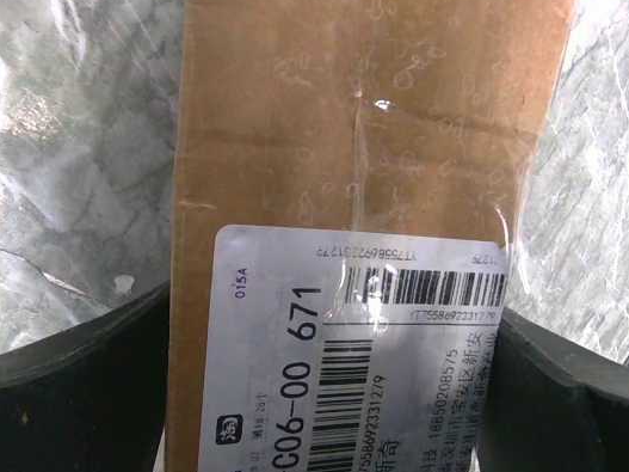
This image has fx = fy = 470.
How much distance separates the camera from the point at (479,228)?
Approximately 0.096 m.
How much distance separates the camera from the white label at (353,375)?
Approximately 0.097 m.
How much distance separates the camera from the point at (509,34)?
Approximately 0.088 m.
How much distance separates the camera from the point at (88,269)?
Approximately 0.144 m.
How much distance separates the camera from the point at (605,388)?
Approximately 0.065 m.
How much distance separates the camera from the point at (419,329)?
Approximately 0.098 m.
